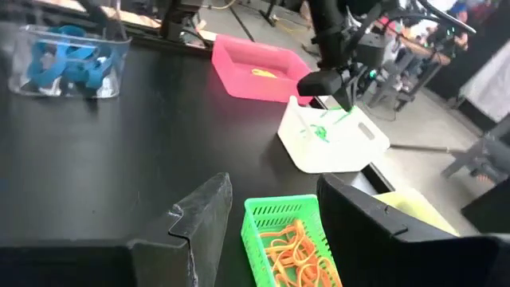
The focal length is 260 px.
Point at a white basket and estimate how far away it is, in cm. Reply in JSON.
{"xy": [337, 152], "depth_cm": 45.2}
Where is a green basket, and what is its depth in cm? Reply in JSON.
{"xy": [272, 212], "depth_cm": 33.0}
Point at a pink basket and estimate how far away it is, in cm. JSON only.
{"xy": [260, 68], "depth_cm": 75.0}
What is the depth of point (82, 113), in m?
0.387
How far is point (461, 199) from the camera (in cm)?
241.1
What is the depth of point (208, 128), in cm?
47.0
